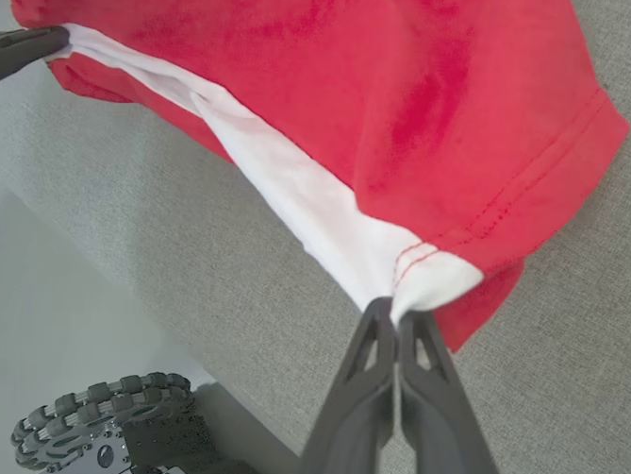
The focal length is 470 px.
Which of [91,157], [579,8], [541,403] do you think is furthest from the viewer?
[91,157]

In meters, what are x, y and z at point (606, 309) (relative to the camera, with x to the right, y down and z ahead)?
(0.132, 0.031, 0.187)

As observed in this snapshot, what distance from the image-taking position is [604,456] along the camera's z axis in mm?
173

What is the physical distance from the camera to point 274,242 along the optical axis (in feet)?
0.986

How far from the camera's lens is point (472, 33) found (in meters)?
0.224

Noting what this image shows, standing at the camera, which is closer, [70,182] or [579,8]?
[579,8]

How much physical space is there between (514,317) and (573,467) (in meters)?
0.074

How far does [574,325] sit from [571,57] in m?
0.124

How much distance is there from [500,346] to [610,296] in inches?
2.22

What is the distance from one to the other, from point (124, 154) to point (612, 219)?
306 millimetres

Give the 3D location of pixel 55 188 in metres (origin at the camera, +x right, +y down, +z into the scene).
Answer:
(-0.173, -0.031, 0.357)

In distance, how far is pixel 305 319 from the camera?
0.916ft

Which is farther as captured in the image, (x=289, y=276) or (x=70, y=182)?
(x=70, y=182)

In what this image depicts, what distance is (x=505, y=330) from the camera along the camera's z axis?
0.689 ft

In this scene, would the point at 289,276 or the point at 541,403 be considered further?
the point at 289,276

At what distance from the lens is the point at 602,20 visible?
227mm

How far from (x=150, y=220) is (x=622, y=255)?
0.970ft

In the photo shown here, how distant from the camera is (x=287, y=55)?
0.795ft

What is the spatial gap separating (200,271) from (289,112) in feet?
0.448

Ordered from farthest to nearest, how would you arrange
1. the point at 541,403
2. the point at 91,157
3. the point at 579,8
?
the point at 91,157 > the point at 579,8 > the point at 541,403

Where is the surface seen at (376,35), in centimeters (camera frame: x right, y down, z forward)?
(2.9, -9.2, 22.3)

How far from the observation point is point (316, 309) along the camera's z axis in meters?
0.276

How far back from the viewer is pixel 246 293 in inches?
12.06
